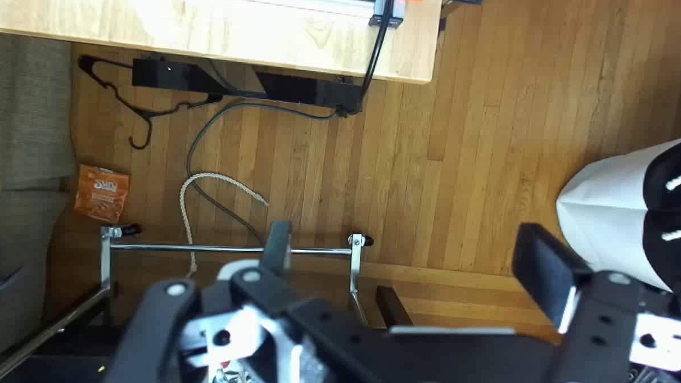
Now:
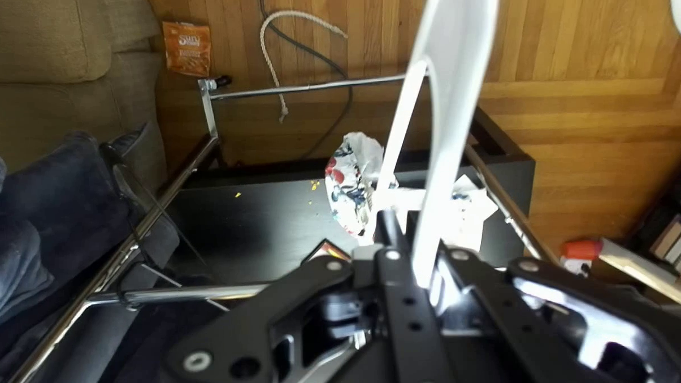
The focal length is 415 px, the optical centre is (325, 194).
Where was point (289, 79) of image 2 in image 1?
[204, 236]
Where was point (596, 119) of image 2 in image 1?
[503, 314]
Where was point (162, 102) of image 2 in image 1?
[59, 242]
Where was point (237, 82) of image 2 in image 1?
[147, 232]
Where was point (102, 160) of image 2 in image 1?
out of view
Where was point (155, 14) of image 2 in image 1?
[75, 156]
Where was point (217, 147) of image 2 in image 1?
[106, 300]
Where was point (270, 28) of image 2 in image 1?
[192, 185]
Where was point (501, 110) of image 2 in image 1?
[413, 294]
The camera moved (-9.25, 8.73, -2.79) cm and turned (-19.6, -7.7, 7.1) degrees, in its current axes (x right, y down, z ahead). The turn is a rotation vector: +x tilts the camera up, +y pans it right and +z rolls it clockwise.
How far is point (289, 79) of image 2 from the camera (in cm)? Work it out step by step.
In image 1: (204, 236)
Lens distortion: small
Corrected for the turn = (204, 236) rotated by (19.6, 7.7, -7.1) degrees = (258, 104)
Disparity in x = 258 − 289 = -31 px
Pixels from centre = 258 − 325 = -67 px
Depth = (focal length × move right − pixels from centre × move ahead) / disparity = (415 × (-9.25) − (-67) × (-2.79)) / (-31) = (-3838.75 − 186.93) / (-31) = -4025.68 / (-31) = 129.9 cm
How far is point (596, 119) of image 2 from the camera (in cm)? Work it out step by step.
In image 1: (503, 314)
Lens distortion: small
Corrected for the turn = (503, 314) rotated by (19.6, 7.7, -7.1) degrees = (572, 145)
Disparity in y = 145 − 119 = 26 px
Pixels from centre = 145 − 194 = -49 px
Depth = (focal length × move down − pixels from centre × move ahead) / disparity = (415 × 8.73 − (-49) × (-2.79)) / 26 = (3622.95 − 136.71) / 26 = 3486.24 / 26 = 134.1 cm
